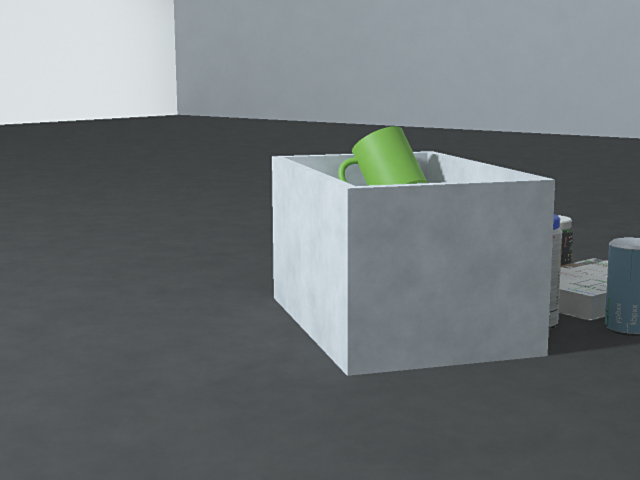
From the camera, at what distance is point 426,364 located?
43.47 inches

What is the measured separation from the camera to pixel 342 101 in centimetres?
560.3

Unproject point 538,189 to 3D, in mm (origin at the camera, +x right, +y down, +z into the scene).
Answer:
(260, -60, 1103)

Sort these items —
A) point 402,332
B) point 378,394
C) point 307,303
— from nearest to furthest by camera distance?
point 378,394, point 402,332, point 307,303

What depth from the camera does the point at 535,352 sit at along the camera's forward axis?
114.2 cm

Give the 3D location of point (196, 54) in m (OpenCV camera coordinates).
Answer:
(-0.856, -1.286, 6.415)

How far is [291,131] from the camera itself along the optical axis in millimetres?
4948

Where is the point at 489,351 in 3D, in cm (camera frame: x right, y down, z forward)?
(20.6, 13.5, 112.4)

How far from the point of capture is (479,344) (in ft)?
3.671

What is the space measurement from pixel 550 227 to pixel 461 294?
0.449 ft

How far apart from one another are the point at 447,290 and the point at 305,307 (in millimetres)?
234

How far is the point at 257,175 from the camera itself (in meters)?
3.010

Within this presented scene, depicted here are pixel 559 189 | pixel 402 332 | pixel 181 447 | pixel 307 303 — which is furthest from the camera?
pixel 559 189

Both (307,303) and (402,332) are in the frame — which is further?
(307,303)

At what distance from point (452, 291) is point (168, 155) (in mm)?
2722

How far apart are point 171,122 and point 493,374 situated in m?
4.884

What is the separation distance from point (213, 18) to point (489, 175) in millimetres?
5287

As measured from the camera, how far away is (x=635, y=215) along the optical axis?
7.202 feet

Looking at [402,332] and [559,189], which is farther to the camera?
[559,189]

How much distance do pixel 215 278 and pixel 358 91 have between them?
13.363 ft

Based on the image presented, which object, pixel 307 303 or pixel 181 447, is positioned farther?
pixel 307 303

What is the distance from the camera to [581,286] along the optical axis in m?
1.353

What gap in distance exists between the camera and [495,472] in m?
0.822
